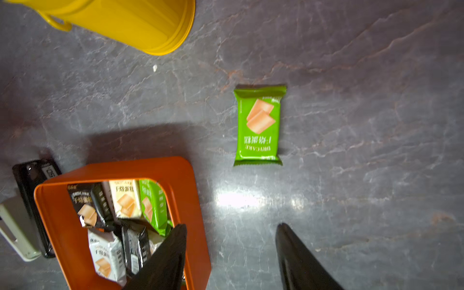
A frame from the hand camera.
To widen the gap between the black packet @ (136, 243) and the green packet @ (258, 101) by moving only the black packet @ (136, 243), should it be shoved right or left in the image?
Answer: left
Which way, left or right in the camera view, would the green packet @ (258, 101) need to slide to close the horizontal gap with the black packet @ (136, 243)?
Answer: left
If you swept your eyes up from the bottom edge of the picture, which of the green packet @ (258, 101) or the black packet @ (136, 243) would you come to first?
Answer: the black packet
